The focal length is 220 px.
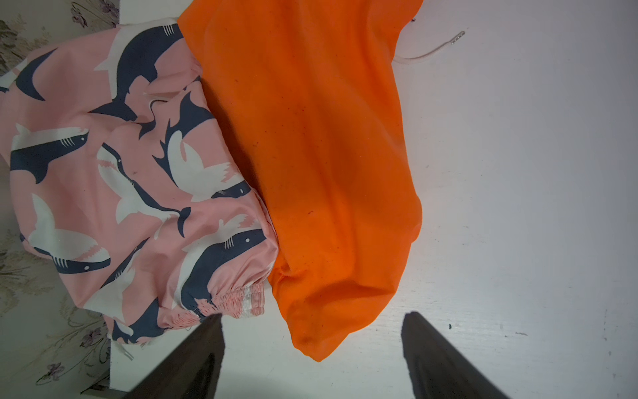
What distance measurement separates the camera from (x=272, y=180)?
221mm

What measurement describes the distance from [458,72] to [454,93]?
0.84 inches

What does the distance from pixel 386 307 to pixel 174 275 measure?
225 millimetres

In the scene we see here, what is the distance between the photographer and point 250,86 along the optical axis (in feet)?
0.722

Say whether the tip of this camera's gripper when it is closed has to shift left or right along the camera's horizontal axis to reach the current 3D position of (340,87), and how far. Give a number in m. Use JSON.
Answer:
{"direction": "right", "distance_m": 0.022}

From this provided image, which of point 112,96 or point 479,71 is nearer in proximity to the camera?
point 479,71

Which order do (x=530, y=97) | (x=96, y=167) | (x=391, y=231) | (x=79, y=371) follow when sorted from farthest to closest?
(x=79, y=371) → (x=96, y=167) → (x=530, y=97) → (x=391, y=231)

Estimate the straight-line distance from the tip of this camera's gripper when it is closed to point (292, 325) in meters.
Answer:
0.165

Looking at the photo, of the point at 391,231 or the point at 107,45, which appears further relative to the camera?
the point at 107,45

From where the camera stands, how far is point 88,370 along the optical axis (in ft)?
1.010

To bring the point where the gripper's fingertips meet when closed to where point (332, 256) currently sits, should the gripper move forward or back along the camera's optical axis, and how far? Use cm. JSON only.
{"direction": "forward", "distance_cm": 13.1}

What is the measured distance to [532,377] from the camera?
21.3 cm

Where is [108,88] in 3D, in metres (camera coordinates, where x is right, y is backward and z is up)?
(-0.241, -0.258, 0.117)

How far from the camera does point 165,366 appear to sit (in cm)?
6.5

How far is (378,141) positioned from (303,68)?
0.109 metres

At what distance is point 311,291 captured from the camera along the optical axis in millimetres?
247

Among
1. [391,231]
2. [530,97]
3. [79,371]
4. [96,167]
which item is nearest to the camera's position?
[391,231]

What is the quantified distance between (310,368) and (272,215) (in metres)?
0.171

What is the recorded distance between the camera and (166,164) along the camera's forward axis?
21.9 centimetres

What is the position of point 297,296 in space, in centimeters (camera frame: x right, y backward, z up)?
(-2.1, -24.8, -10.3)

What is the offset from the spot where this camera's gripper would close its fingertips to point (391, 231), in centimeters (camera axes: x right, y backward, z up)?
(6.5, -9.9, 2.2)

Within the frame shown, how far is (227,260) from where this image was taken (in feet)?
0.711

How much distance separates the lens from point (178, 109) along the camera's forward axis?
0.699 ft

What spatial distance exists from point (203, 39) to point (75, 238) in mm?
250

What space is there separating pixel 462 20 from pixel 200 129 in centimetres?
28.6

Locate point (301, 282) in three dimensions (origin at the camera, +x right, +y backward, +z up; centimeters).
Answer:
(-1.6, -24.8, -8.9)

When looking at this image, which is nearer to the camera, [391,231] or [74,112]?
[391,231]
